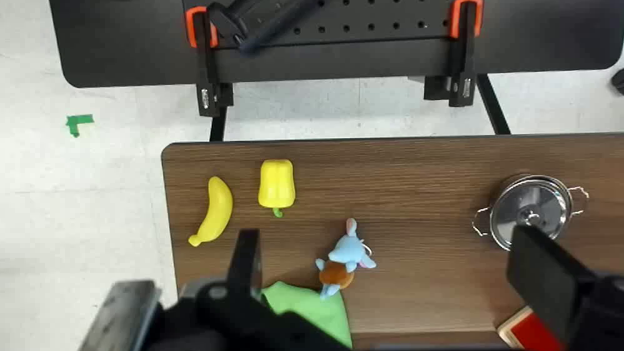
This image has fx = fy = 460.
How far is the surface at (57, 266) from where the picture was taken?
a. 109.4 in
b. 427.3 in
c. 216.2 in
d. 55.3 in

d

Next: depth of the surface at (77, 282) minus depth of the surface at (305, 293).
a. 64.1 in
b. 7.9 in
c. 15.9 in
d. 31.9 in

d

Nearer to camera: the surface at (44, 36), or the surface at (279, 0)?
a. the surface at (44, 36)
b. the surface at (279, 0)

b

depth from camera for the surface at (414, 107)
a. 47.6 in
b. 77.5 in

a

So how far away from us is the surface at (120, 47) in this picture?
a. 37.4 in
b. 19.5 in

b

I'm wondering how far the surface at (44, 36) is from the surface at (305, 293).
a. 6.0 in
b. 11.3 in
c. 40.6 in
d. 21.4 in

c

